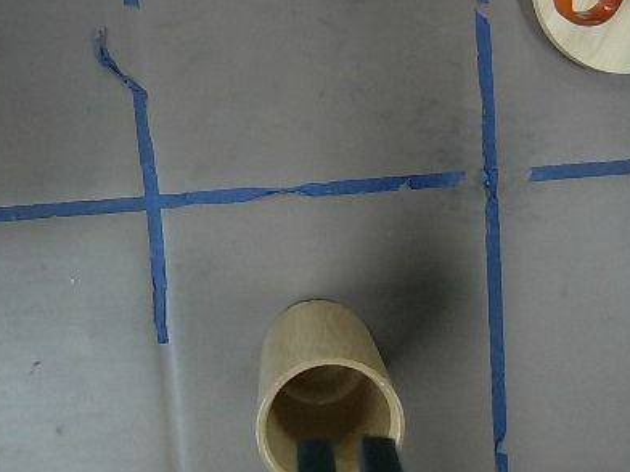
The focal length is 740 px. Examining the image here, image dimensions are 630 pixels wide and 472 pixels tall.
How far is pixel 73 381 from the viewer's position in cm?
53.3

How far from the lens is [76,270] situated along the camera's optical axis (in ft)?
1.71

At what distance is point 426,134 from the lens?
51.4 cm

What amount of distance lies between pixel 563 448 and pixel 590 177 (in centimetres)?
20.0

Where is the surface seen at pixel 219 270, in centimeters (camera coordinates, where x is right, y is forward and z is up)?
(-6.8, 52.4, -2.4)

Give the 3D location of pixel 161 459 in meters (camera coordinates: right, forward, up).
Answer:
(-0.112, 0.545, -0.163)

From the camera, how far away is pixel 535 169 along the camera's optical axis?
0.52 metres

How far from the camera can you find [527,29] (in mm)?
506

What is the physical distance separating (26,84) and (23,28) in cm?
3.8

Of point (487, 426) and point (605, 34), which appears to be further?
point (487, 426)

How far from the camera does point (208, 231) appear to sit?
51.9 cm

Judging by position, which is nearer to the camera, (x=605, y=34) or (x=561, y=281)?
(x=605, y=34)

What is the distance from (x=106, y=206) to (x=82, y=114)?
0.213ft

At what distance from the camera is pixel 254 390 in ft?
1.77

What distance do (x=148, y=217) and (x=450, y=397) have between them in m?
0.25

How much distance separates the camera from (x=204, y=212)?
0.52m

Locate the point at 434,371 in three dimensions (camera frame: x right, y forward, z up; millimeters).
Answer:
(86, 541, -98)

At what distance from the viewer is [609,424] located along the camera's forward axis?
1.814 ft

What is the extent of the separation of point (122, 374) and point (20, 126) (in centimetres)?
18.9

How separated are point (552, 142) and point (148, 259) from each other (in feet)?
0.96
